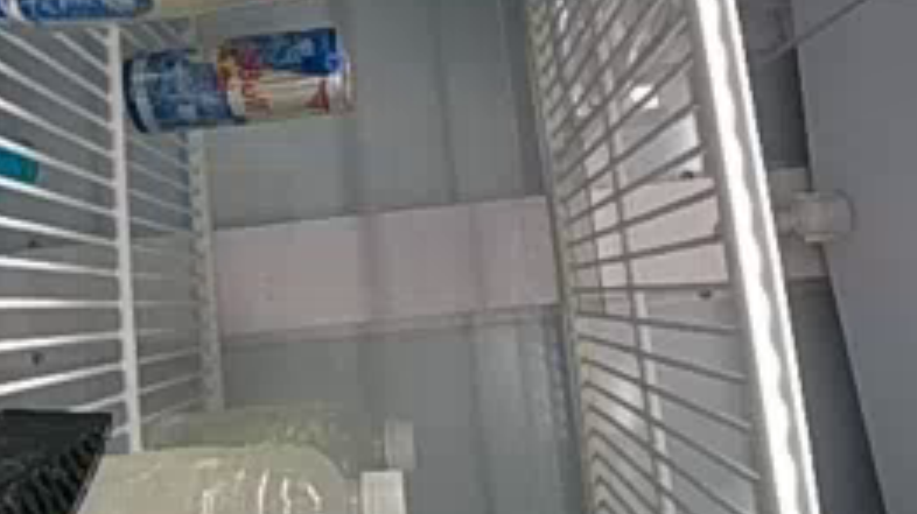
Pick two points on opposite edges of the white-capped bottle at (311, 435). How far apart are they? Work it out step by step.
True size ≈ 14.7 cm
Edges: (169, 416), (415, 450)
Apparent size = √((415 - 169)² + (450 - 416)²) = 248 px
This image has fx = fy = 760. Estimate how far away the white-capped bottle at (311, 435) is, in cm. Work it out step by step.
Distance = focal length × true size / apparent size = 760 × 14.7 / 248 = 45.0 cm
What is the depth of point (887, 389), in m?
0.51
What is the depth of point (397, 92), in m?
0.61
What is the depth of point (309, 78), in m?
0.45
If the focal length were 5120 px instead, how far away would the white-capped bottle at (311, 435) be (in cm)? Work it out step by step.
Distance = focal length × true size / apparent size = 5120 × 14.7 / 248 = 303.5 cm
